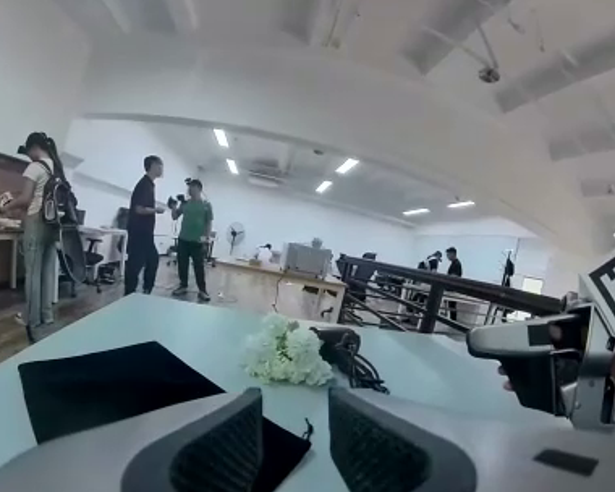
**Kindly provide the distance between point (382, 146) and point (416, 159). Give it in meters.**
About 0.45 m.

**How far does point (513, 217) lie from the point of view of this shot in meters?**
About 3.25 m.

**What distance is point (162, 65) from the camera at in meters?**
About 2.24 m.

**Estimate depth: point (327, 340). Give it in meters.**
About 0.48 m.

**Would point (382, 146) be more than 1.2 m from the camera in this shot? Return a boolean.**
True

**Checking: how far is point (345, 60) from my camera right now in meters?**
About 2.55 m.

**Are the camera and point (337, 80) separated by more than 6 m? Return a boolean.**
False

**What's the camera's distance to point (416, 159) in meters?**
About 2.73 m.

